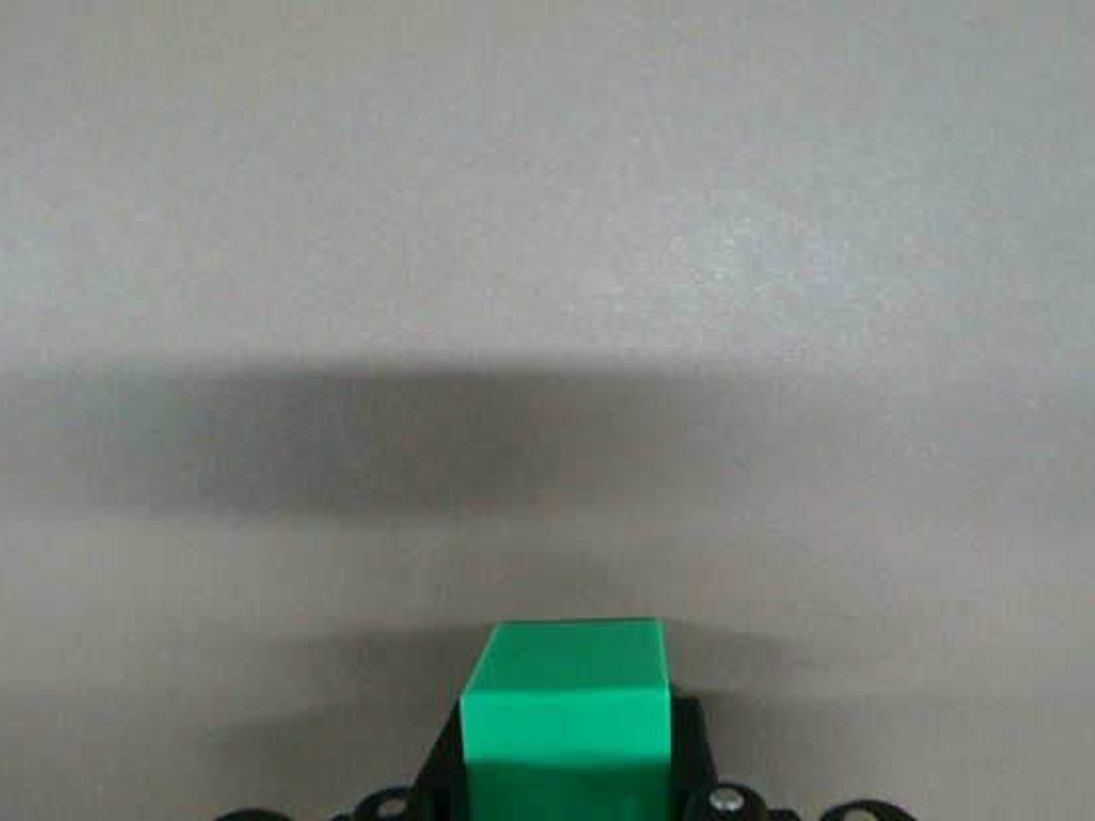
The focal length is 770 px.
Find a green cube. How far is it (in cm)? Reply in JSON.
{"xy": [569, 774], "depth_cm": 12.1}
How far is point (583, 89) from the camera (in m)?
0.137
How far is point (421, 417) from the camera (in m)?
0.146
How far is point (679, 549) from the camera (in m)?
0.151
